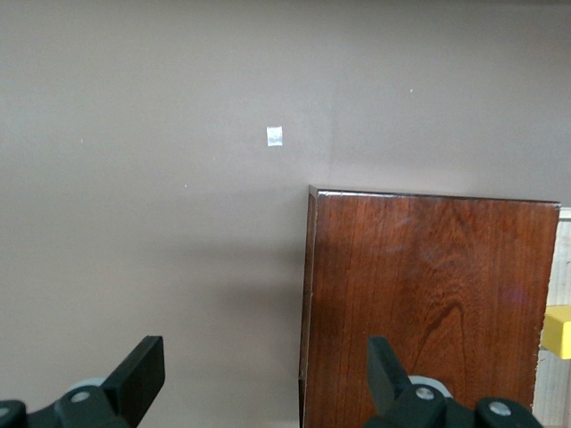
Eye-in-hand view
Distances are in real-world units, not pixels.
the spot at pixel (330,71) ↔ the spot at pixel (338,308) distance:
37.1 cm.
viewer distance to the spot at pixel (482,322):
37.2 cm.
far object the spot at pixel (11,249) vs the spot at pixel (338,308):
The spot at pixel (11,249).
